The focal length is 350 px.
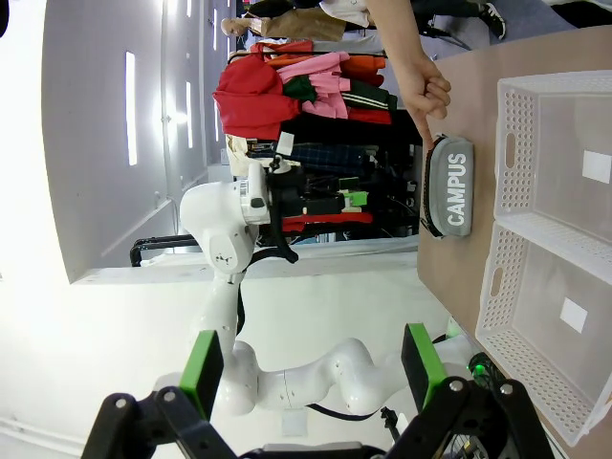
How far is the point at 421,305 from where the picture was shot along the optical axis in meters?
2.04

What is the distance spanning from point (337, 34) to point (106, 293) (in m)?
2.55

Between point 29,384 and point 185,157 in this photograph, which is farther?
point 185,157

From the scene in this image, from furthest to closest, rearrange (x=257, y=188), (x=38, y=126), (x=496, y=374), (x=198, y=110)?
(x=198, y=110) > (x=38, y=126) > (x=496, y=374) > (x=257, y=188)

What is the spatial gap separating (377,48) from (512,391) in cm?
343.7

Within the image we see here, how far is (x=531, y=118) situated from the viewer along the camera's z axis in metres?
0.43

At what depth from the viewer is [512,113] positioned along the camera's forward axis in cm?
42.8

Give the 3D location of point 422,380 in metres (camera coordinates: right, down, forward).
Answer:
(0.039, 0.049, 0.107)

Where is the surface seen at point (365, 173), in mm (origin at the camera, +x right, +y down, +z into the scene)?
(332, -348, 1915)

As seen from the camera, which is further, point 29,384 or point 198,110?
point 198,110

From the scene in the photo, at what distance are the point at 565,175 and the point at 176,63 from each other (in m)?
4.52

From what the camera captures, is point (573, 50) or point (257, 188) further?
point (257, 188)

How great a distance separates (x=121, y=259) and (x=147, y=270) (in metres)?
0.74

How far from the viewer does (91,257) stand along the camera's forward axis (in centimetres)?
208.1

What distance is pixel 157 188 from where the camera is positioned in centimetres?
343.6

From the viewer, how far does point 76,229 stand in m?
1.91

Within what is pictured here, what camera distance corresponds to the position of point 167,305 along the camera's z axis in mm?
1828

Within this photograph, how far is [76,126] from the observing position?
1.85 metres

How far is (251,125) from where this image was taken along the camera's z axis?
5.623 feet

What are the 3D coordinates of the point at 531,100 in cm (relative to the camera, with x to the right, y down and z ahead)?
(34.0, -20.4, 42.0)

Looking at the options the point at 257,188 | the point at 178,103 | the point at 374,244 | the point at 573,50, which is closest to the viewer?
the point at 573,50

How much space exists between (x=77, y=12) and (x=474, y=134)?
247.4 centimetres

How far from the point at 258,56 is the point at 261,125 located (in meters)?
0.37
